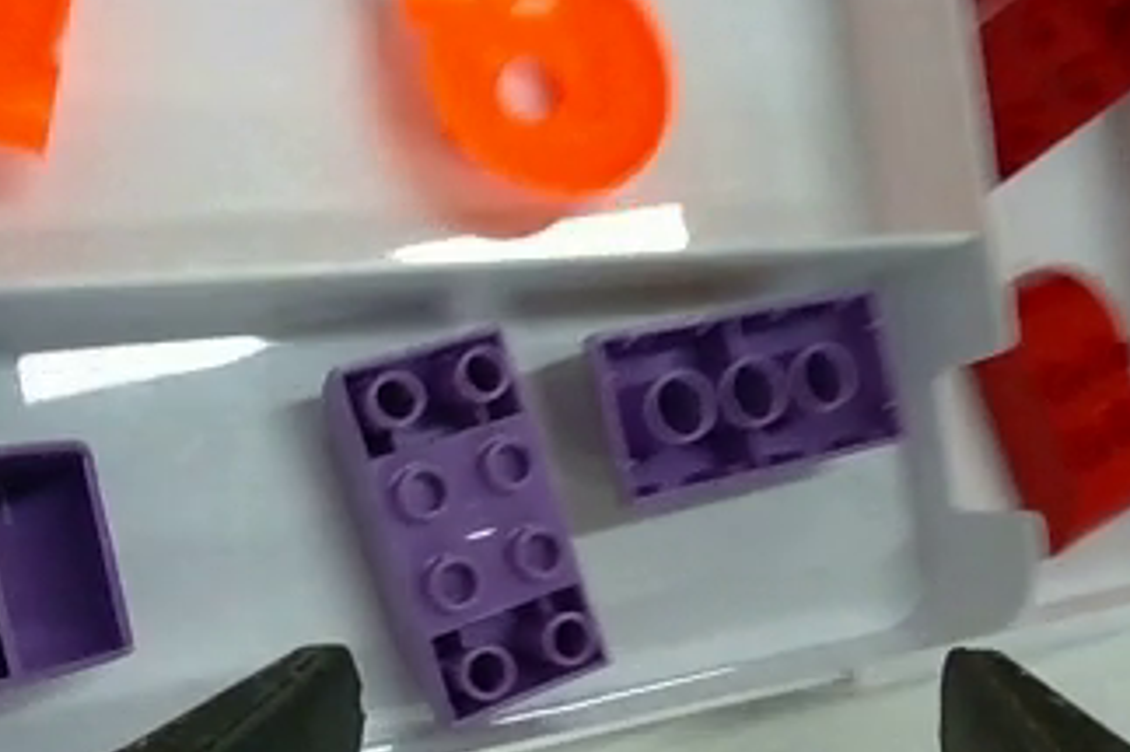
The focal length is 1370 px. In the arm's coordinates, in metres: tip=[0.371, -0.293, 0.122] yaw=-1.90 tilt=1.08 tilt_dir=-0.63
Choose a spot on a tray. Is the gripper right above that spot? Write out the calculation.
Tray: at (281, 187)
Going straight down, the gripper lands at: (426, 682)
Error right in the picture: about -0.024 m
Error up in the picture: about 0.087 m
Picture right, in the arm's axes = (cos(yaw), sin(yaw)) = (cos(-1.90), sin(-1.90)) = (-0.323, -0.946)
Picture up, in the arm's axes = (-sin(yaw), cos(yaw)) = (0.946, -0.323)
Move = error right * picture right + error up * picture up = -0.024 * (-0.323, -0.946) + 0.087 * (0.946, -0.323) = (0.090, -0.005) m
Goal = tip + move = (0.371, -0.293) + (0.090, -0.005) = (0.461, -0.298) m
Length of the move = sqrt(0.090^2 + (-0.005)^2) = 0.090 m
Lined up (within 0.02 m)? 0.090 >= 0.02, so no
